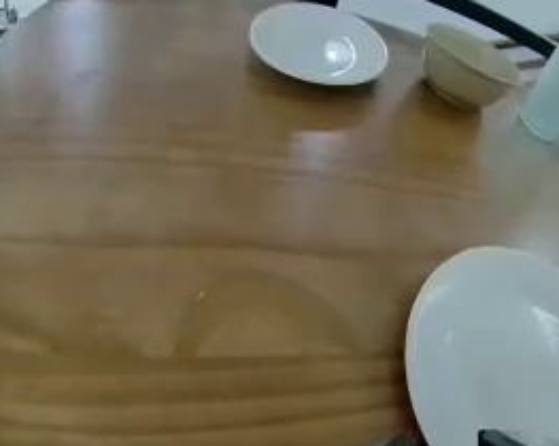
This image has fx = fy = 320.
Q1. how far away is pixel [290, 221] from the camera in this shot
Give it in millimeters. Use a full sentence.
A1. Seen from the camera, pixel [290, 221] lies at a depth of 176 millimeters.

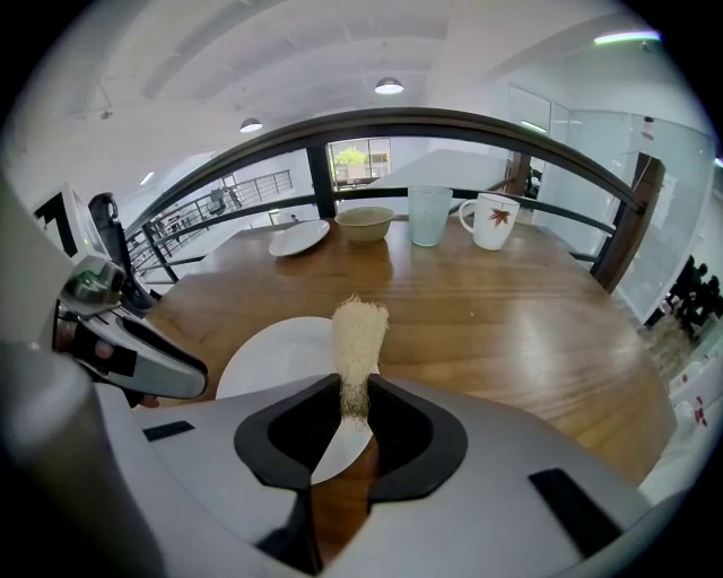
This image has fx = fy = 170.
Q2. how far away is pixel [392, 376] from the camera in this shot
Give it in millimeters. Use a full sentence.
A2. Seen from the camera, pixel [392, 376] lies at a depth of 140 millimeters.

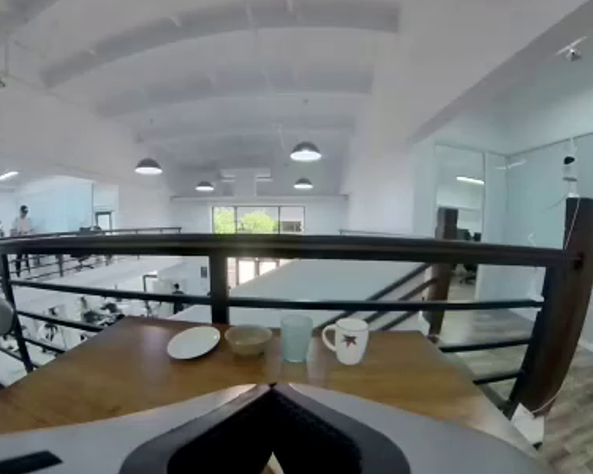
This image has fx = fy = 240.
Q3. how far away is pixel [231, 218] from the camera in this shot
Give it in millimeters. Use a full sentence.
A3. Seen from the camera, pixel [231, 218] lies at a depth of 5062 millimeters.

